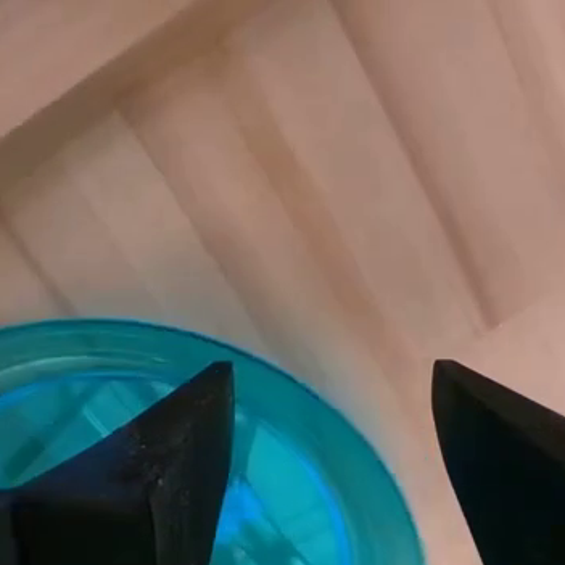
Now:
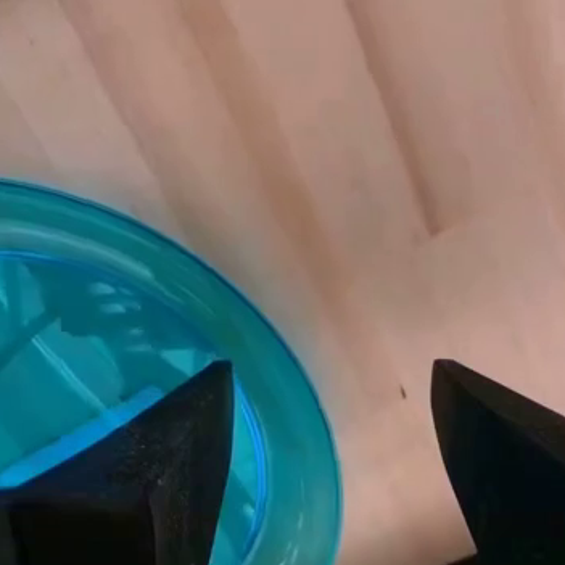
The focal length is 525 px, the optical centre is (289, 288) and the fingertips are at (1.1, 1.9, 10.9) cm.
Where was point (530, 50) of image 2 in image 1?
[564, 161]
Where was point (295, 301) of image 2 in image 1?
[368, 395]
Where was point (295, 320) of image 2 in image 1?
[366, 409]
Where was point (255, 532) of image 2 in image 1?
out of view
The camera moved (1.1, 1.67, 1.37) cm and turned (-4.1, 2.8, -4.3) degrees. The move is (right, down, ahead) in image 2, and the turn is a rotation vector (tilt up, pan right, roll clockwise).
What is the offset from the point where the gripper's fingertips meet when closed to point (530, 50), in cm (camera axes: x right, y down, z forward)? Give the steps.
Match in image 1: (564, 161)
Lens distortion: small
With the camera's turn undone = (564, 161) rotated by (4.1, -2.8, 4.3) degrees = (547, 144)
Disparity in y = 144 - 50 = 94 px
Pixels from centre = 144 - 288 = -144 px
Depth = (focal length * move down - pixels from centre * move ahead) / disparity = (525 * 1.67 - (-144) * 1.37) / 94 = (876.75 - (-197.28)) / 94 = 1074.03 / 94 = 11.4 cm
Right of the camera = (x - centre x) * depth / focal length = (530 - 289) * 11.4 / 525 = 5.2 cm
Down from the camera = (y - centre y) * depth / focal length = (50 - 288) * 11.4 / 525 = -5.2 cm
From the fingertips = (right, down, depth) - fingertips = (5.2, -5.2, 11.4) - (1.1, 1.9, 10.9) = (4.1, -7.1, 0.5) cm
Would closing now pinch that exact spot? no
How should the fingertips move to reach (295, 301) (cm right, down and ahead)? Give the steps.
Match in image 1: (368, 395)
Lens distortion: small
With the camera's turn undone = (368, 395) rotated by (4.1, -2.8, 4.3) degrees = (334, 360)
Disparity in y = 360 - 301 = 59 px
Pixels from centre = 360 - 288 = 72 px
Depth = (focal length * move down - pixels from centre * move ahead) / disparity = (525 * 1.67 - 72 * 1.37) / 59 = (876.75 - 98.64) / 59 = 778.11 / 59 = 13.2 cm
Right of the camera = (x - centre x) * depth / focal length = (295 - 289) * 13.2 / 525 = 0.2 cm
Down from the camera = (y - centre y) * depth / focal length = (301 - 288) * 13.2 / 525 = 0.3 cm
From the fingertips = (right, down, depth) - fingertips = (0.2, 0.3, 13.2) - (1.1, 1.9, 10.9) = (-0.9, -1.6, 2.3) cm
Would closing now pinch that exact spot? no
